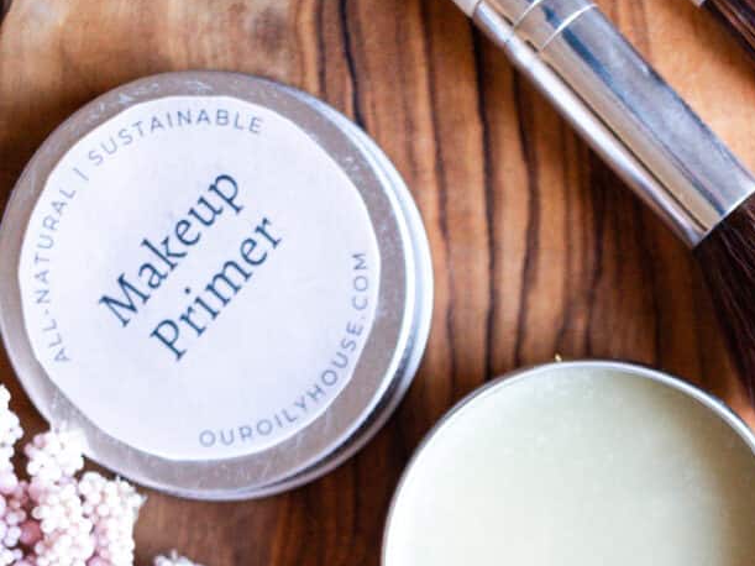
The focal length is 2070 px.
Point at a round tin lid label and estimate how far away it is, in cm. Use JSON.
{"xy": [199, 277], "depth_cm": 33.4}
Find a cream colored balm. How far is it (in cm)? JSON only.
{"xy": [588, 565], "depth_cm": 32.7}
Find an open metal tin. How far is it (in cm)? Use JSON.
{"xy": [412, 524], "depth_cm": 32.8}
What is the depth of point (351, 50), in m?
0.340
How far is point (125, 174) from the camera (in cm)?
33.4
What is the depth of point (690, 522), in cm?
32.5
